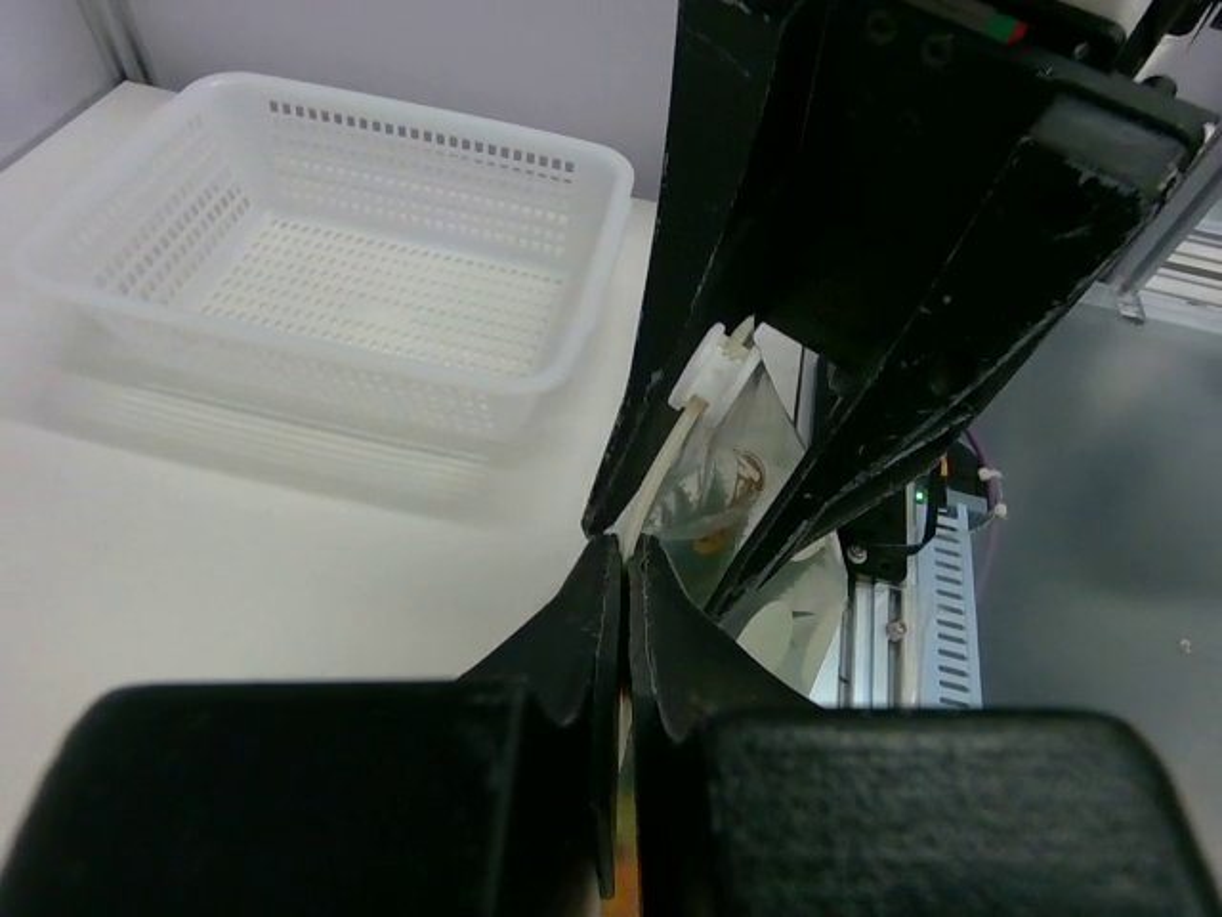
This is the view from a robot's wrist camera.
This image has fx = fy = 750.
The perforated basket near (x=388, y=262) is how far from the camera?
About 0.620 metres.
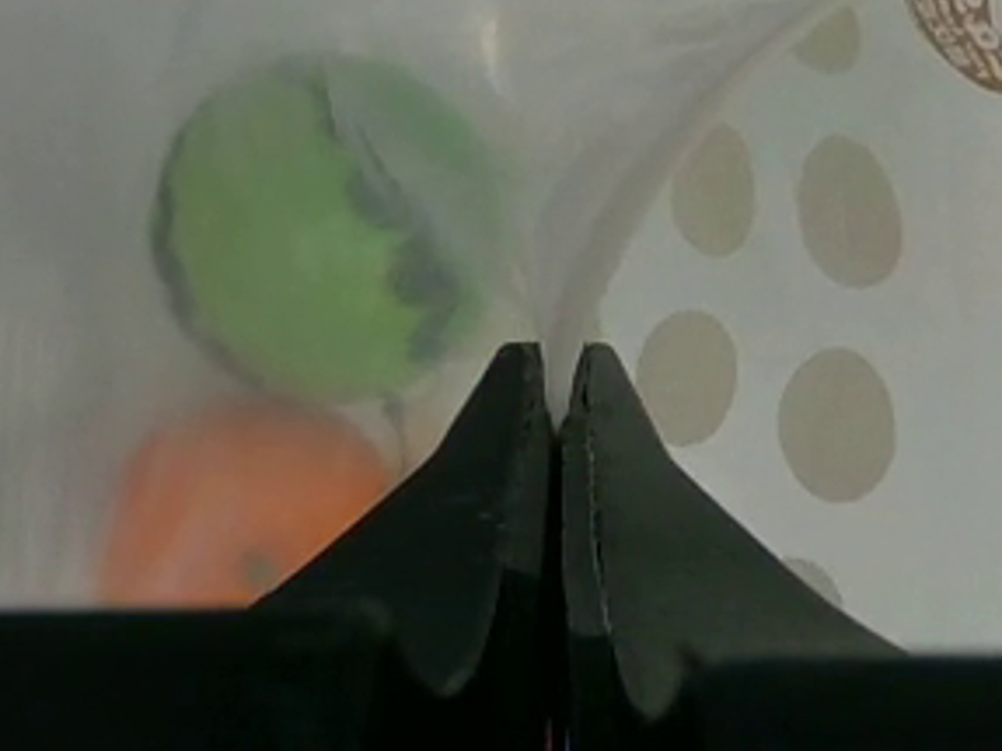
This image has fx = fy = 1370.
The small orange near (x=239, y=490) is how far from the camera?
About 0.386 metres.
